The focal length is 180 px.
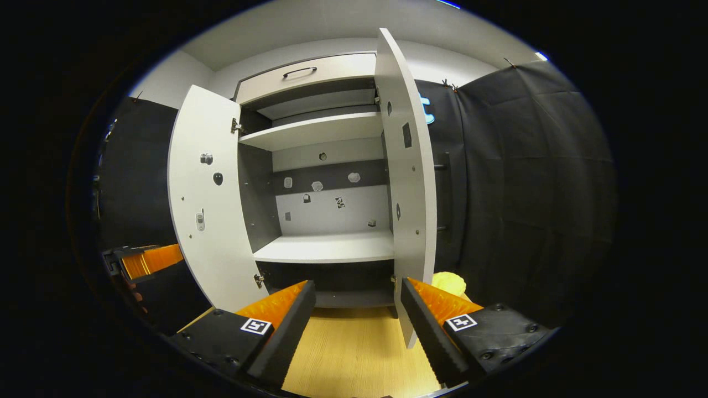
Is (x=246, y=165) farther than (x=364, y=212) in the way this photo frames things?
No

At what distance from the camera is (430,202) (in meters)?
0.189

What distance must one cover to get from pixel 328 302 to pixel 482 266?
0.854 m

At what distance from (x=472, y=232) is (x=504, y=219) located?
0.238m

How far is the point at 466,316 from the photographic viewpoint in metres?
0.061

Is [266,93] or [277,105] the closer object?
[266,93]

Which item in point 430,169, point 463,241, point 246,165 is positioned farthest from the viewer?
point 463,241

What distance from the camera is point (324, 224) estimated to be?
0.739 metres

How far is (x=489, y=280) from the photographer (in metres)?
0.696

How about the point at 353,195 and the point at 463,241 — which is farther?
the point at 463,241

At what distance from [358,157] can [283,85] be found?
1.372 ft

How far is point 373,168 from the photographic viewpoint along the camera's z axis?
0.684 metres

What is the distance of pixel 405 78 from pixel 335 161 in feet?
1.775

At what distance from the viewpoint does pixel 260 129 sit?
0.587 meters

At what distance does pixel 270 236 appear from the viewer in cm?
65.7

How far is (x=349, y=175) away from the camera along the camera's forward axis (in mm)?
696

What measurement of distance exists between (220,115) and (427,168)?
551 millimetres

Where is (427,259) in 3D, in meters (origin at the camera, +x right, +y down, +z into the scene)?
(0.091, 0.080, 0.198)

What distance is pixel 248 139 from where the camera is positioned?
475 millimetres

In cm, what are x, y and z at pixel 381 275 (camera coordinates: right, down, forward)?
(10.8, 33.6, 66.7)

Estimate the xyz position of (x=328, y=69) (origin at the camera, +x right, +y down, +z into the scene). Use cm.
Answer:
(-7.7, -44.6, 37.7)

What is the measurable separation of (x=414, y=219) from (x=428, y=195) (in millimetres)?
64

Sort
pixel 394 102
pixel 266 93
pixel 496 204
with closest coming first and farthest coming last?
pixel 394 102 < pixel 266 93 < pixel 496 204
